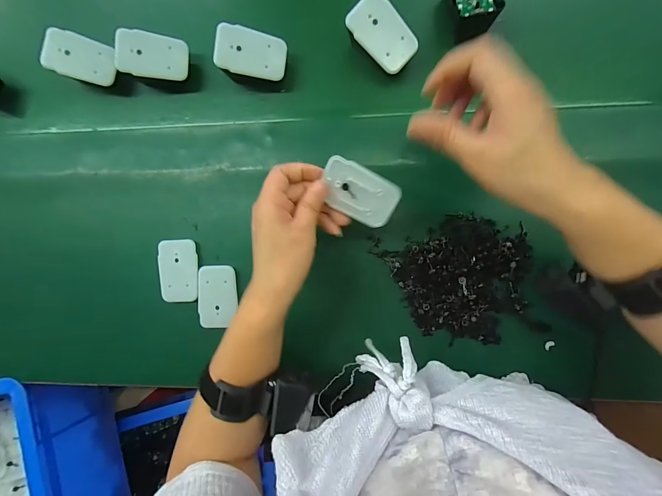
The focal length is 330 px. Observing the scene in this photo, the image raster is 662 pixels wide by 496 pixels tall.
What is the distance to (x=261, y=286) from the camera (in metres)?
0.26

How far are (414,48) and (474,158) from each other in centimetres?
16.5

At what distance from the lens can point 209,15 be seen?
1.207 ft

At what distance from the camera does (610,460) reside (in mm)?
166

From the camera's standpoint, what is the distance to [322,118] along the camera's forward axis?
0.37 metres

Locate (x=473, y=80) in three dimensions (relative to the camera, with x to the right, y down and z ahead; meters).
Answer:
(0.096, -0.113, 0.223)

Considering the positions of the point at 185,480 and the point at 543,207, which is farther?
the point at 185,480

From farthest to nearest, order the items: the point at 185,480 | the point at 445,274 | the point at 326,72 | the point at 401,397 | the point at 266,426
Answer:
the point at 326,72 → the point at 445,274 → the point at 266,426 → the point at 185,480 → the point at 401,397

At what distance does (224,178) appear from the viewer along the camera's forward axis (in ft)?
1.18

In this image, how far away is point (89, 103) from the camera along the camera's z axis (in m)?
0.38

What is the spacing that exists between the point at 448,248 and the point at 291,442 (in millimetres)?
232

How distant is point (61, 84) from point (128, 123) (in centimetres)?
8.7

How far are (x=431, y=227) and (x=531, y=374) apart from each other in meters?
0.19

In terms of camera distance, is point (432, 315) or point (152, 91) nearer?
point (432, 315)

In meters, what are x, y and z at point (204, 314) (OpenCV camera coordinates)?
(-0.140, 0.075, 0.361)

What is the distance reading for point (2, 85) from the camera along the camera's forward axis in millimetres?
381

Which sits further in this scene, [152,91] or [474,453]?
[152,91]

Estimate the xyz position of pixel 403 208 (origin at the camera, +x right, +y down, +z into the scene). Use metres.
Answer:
(0.077, -0.042, 0.347)

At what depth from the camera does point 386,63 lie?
1.069ft

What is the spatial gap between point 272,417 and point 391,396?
0.13 meters

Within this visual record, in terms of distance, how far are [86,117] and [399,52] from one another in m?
0.36

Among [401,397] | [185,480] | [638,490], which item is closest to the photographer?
[638,490]

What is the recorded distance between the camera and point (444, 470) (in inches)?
7.23
